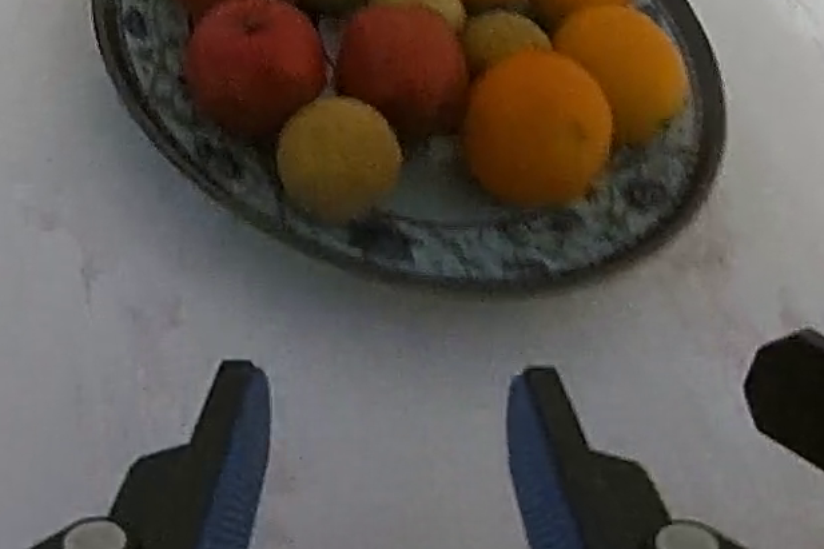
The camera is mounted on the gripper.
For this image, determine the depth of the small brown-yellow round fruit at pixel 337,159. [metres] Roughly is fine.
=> 0.17 metres
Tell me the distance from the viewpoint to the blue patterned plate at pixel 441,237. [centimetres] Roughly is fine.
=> 18 centimetres
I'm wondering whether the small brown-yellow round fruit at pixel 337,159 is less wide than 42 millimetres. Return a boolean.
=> True
